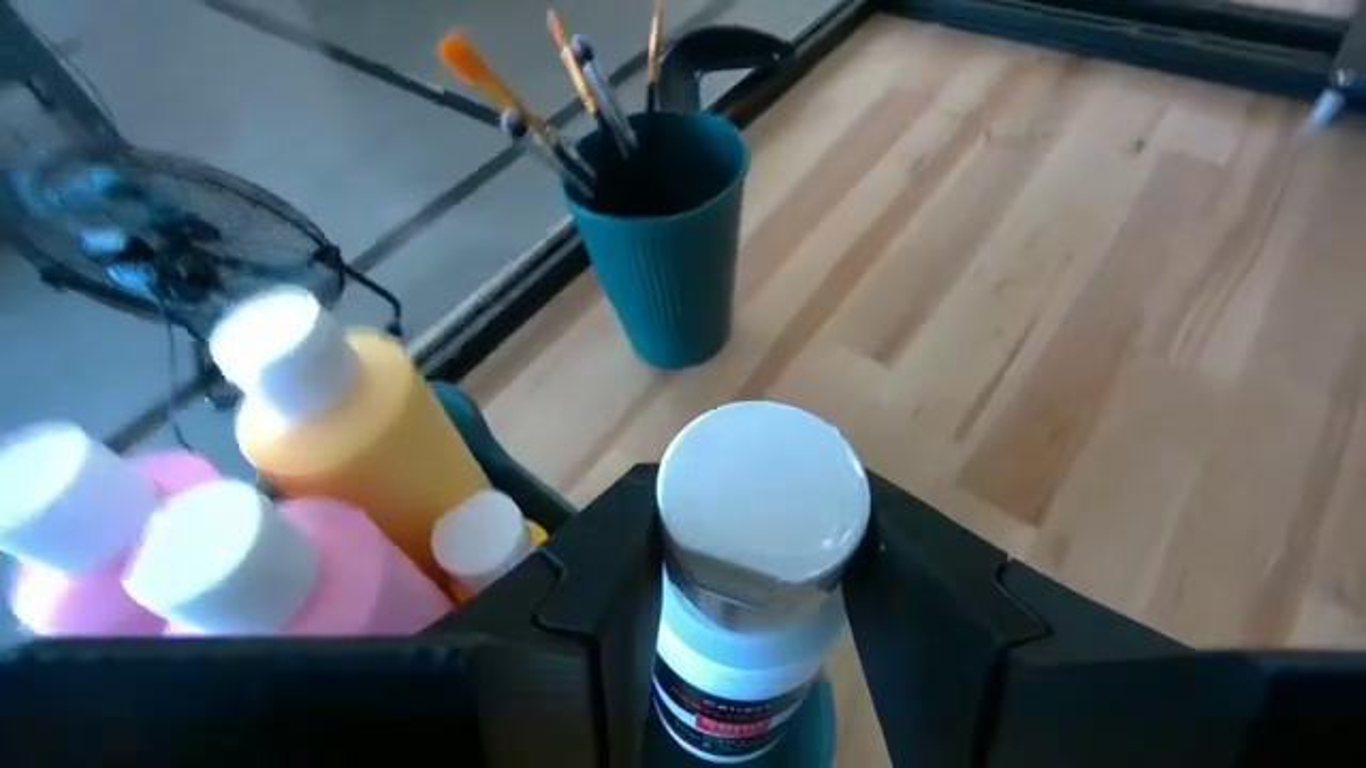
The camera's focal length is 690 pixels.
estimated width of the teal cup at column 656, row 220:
68 millimeters
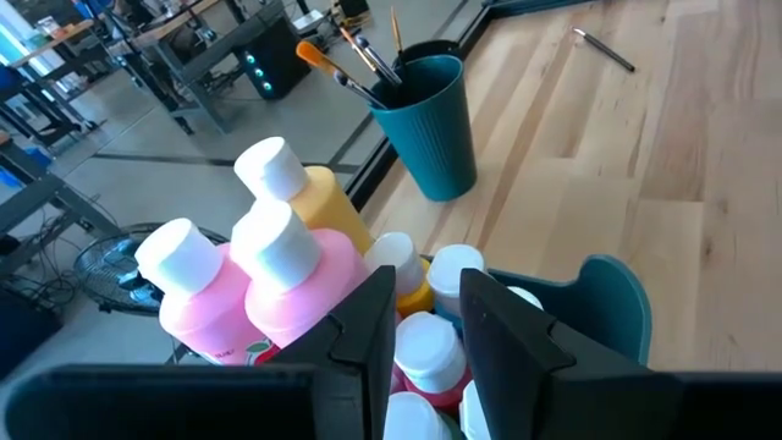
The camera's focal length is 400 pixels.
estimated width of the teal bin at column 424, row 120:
69 millimeters
